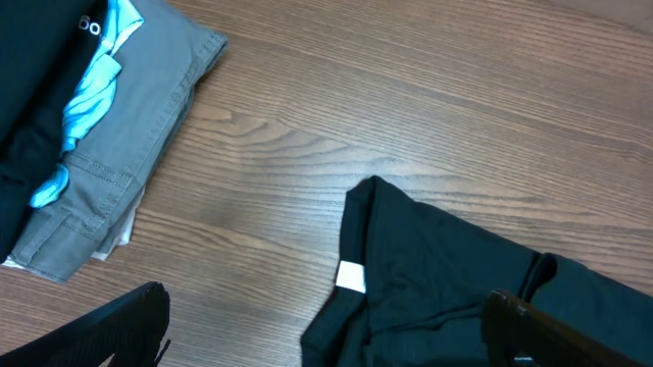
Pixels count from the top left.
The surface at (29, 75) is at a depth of 23 cm.
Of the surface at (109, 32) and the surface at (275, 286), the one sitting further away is the surface at (275, 286).
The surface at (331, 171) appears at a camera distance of 36 cm.
